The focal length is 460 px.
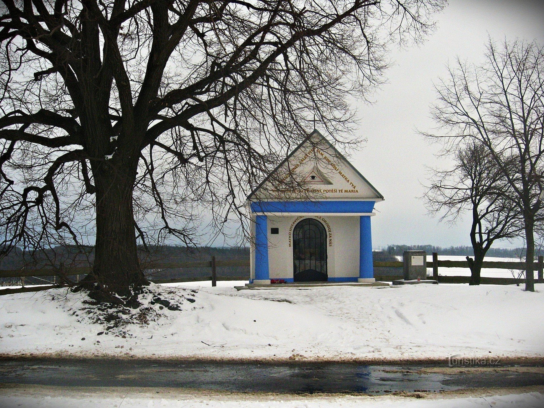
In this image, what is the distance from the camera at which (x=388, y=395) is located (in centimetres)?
595

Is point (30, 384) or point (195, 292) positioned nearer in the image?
point (30, 384)

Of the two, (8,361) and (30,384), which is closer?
(30,384)

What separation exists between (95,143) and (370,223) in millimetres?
11498

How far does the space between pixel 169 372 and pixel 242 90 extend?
20.4 feet

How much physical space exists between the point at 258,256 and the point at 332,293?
400 cm

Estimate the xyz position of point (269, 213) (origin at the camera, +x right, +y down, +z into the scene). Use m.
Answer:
(-0.09, 0.39, 18.62)

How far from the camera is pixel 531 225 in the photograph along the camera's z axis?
1318 centimetres

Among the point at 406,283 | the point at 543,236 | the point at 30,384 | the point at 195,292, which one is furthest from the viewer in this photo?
the point at 406,283

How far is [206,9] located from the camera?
1059 centimetres

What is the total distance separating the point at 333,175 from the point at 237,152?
27.1 ft

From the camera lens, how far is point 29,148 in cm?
1177

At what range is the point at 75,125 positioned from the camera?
37.1ft

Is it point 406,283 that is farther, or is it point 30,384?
point 406,283

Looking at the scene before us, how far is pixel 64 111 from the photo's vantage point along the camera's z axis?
11401 mm

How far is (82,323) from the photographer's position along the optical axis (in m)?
9.64

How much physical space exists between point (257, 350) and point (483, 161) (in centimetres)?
1232

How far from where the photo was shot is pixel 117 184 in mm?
10668

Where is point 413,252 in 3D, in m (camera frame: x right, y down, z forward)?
(5.74, 1.97, 18.49)

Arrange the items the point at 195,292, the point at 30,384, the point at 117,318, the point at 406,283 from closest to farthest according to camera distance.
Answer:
the point at 30,384 < the point at 117,318 < the point at 195,292 < the point at 406,283

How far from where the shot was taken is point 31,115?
10.4 metres

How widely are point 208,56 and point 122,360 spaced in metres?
7.21

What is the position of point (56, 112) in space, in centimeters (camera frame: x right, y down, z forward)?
(-531, -224, 1122)
